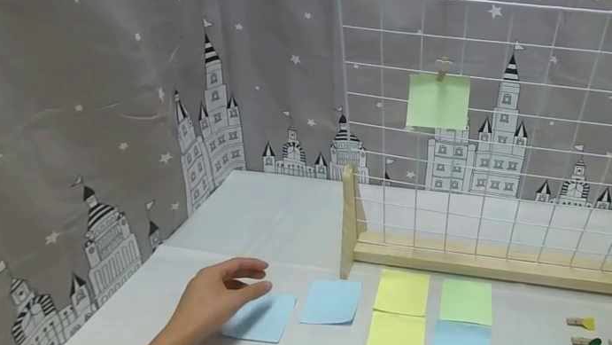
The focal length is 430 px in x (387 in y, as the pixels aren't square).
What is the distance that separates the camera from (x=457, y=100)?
484mm

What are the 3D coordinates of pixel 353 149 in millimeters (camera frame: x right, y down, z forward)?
(93, -50, 863)

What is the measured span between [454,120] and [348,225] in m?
0.262

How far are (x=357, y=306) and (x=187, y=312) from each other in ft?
0.714

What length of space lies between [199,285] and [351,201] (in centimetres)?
22.3

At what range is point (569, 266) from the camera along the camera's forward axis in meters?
0.613

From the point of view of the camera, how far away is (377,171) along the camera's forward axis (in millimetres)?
875

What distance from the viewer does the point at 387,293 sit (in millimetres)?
659

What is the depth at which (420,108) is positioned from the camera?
50.6 cm

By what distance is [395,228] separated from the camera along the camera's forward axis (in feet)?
2.310

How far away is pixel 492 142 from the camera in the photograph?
75.5 cm

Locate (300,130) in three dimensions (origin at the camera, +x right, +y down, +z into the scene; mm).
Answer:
(-9, -94, 885)

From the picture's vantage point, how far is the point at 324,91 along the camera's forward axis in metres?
0.799

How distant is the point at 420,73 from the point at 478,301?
385mm

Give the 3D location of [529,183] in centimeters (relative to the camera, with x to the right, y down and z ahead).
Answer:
(43.0, 3.2, 77.1)

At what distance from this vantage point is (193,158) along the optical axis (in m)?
0.849
